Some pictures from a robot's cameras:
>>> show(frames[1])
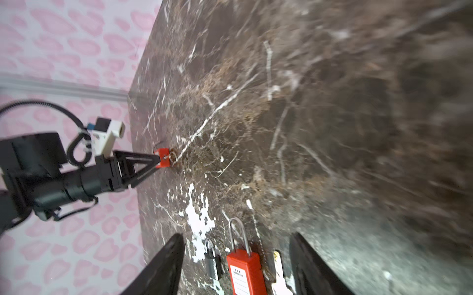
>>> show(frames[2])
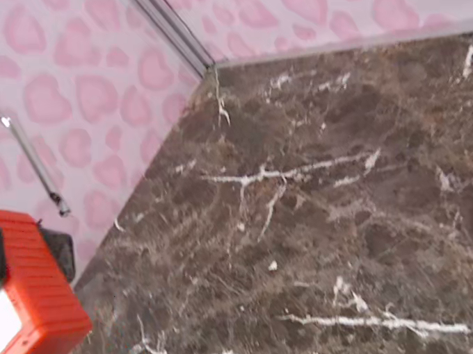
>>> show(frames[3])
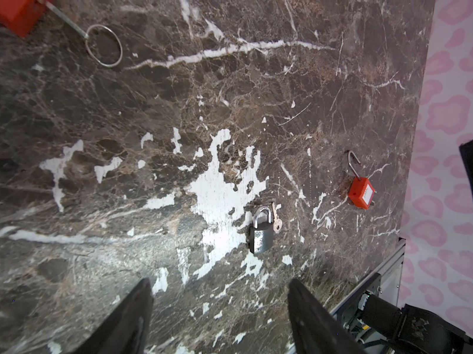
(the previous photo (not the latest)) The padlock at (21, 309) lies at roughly 13.1 centimeters from the camera.
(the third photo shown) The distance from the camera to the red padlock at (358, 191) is 36.8 centimeters.
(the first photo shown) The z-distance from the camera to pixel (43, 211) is 28.2 centimeters.
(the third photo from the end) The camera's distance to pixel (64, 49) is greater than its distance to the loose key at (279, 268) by 31.1 centimeters.
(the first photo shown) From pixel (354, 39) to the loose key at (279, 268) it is 19.6 centimeters.
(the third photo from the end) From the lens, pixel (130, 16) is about 42.1 centimeters away.
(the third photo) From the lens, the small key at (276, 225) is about 26.2 centimeters away.
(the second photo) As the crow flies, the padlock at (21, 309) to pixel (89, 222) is 70.5 centimeters.
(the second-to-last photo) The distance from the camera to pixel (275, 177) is 55.8 centimeters.
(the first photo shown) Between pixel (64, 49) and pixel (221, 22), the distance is 55.8 centimeters.
